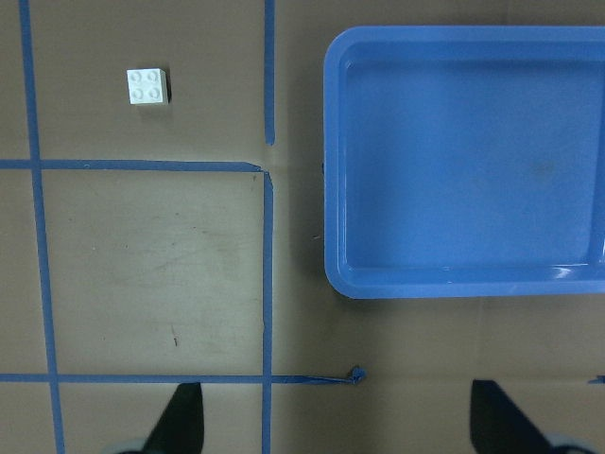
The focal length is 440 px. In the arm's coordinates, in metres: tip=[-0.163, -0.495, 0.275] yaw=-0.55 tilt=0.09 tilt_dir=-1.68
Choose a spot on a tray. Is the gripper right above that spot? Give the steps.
Tray: pixel (465, 184)
Going straight down, the gripper lands at: (308, 231)
Offset right in the image ≈ 0.158 m
Offset up in the image ≈ 0.044 m
Image right, in the arm's axes = (cos(yaw), sin(yaw)) = (cos(-0.55), sin(-0.55)) = (0.853, -0.523)
Image up, in the arm's axes = (-sin(yaw), cos(yaw)) = (0.523, 0.853)
Move = offset right × image right + offset up × image up = 0.158 × (0.853, -0.523) + 0.044 × (0.523, 0.853) = (0.158, -0.045) m
Goal = tip + move = (-0.163, -0.495) + (0.158, -0.045) = (-0.005, -0.540) m
Distance to move = √(0.158² + (-0.045)²) = 0.164 m
Lined up (within 0.02 m)? 0.164 ≥ 0.02, so no
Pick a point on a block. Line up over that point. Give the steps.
Block: pixel (147, 89)
Going straight down, the gripper lands at: (308, 231)
Offset right in the image ≈ -0.147 m
Offset up in the image ≈ 0.140 m
Image right, in the arm's axes = (cos(yaw), sin(yaw)) = (cos(-0.55), sin(-0.55)) = (0.853, -0.523)
Image up, in the arm's axes = (-sin(yaw), cos(yaw)) = (0.523, 0.853)
Move = offset right × image right + offset up × image up = -0.147 × (0.853, -0.523) + 0.140 × (0.523, 0.853) = (-0.052, 0.196) m
Goal = tip + move = (-0.163, -0.495) + (-0.052, 0.196) = (-0.215, -0.299) m
Distance to move = √((-0.052)² + 0.196²) = 0.203 m
Lined up before the move (within 0.02 m)? 0.203 ≥ 0.02, so no
